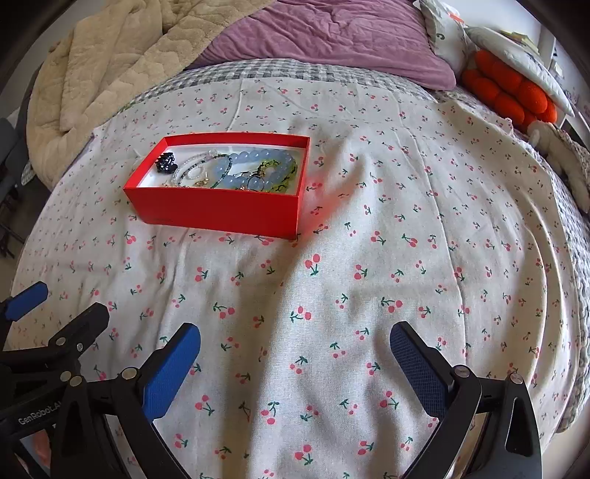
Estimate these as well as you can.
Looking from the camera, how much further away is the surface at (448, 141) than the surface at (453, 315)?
Estimated 5.0 inches.
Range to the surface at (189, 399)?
5.5 inches or so.
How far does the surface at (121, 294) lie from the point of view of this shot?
7.0 inches.
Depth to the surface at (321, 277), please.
That's 7.2 inches.
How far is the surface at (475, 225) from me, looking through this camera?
Somewhere near 8.6 inches.
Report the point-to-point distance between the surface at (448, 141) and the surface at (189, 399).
Around 19.9 inches, point to point.
